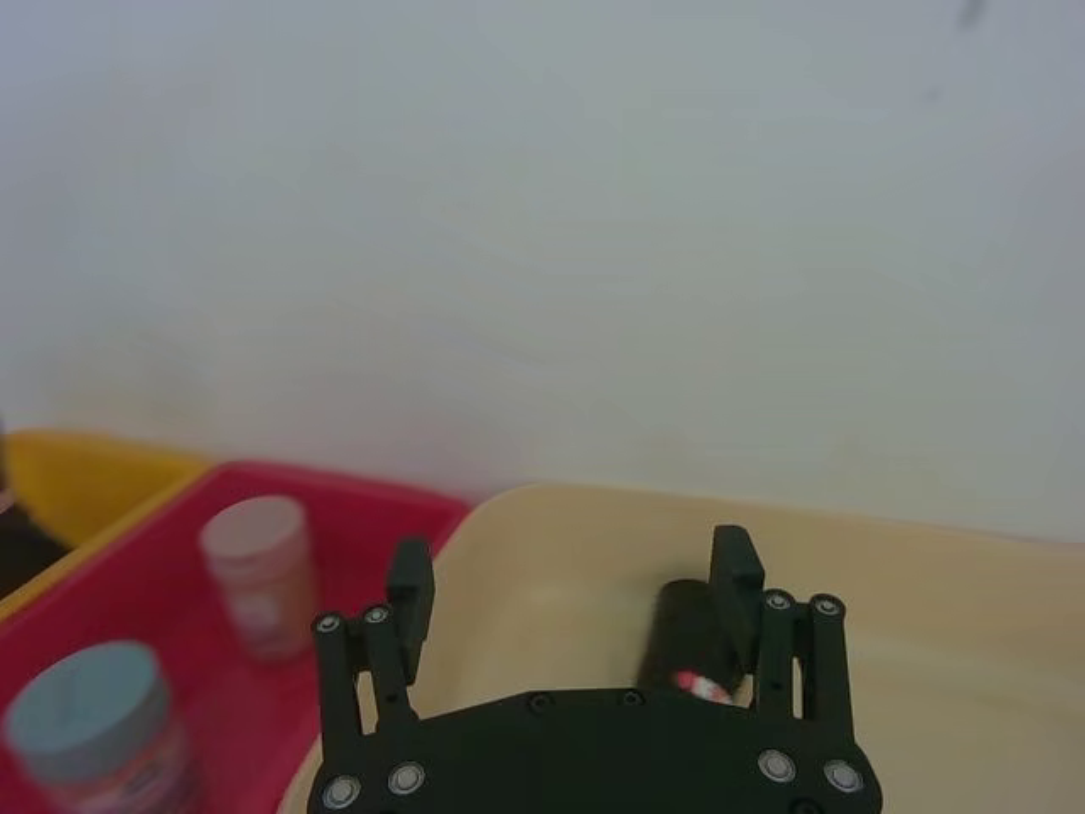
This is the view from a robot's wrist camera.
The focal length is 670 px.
> Which is the closer of the two, the pink jar at (x=255, y=543) or the yellow bin? Answer in JSON.
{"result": "pink jar"}
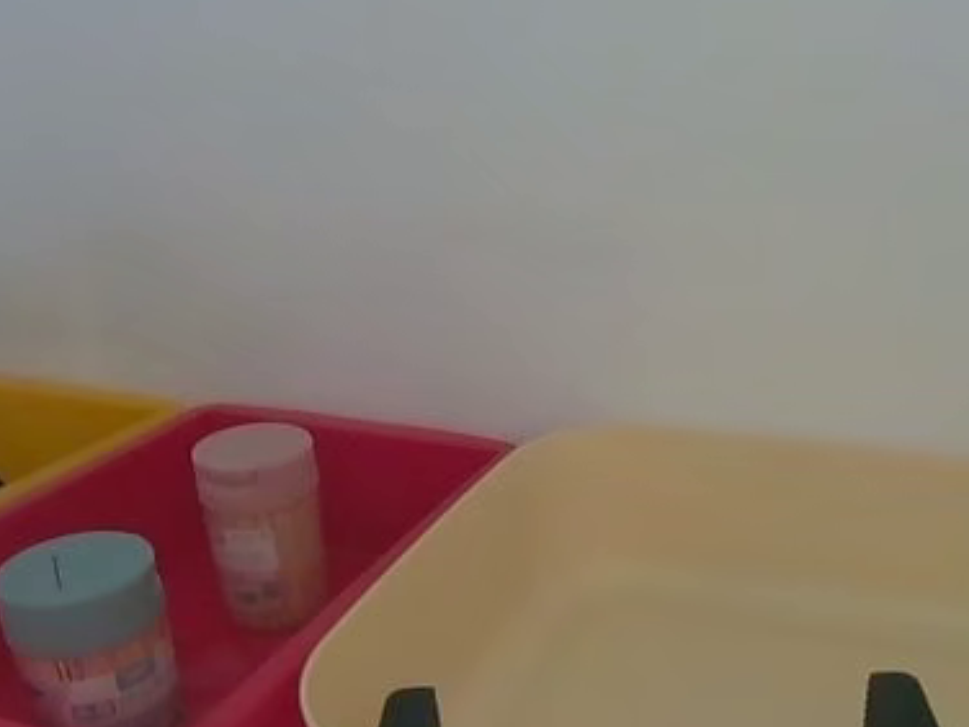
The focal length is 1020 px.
> Which is the closer of the two, the yellow bin or the pink jar? Answer in JSON.
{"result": "pink jar"}
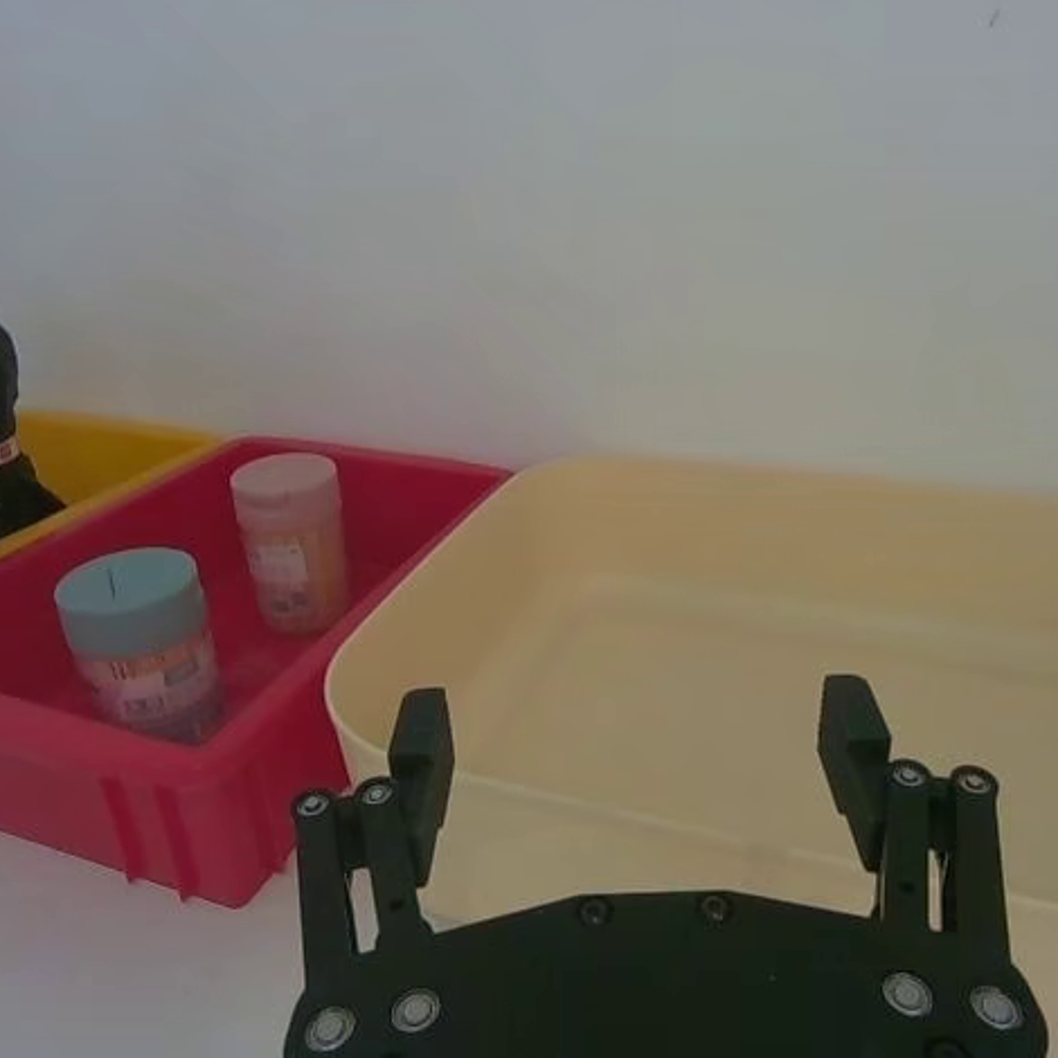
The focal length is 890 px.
> Which is the closer of the two, the yellow bin or the pink jar? Answer in JSON.
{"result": "pink jar"}
